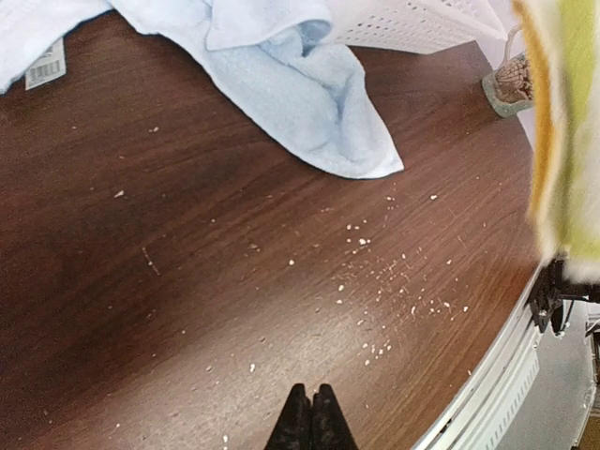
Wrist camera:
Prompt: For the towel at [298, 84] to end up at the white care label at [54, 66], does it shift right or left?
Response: left

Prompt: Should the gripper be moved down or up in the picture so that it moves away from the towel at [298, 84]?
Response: down

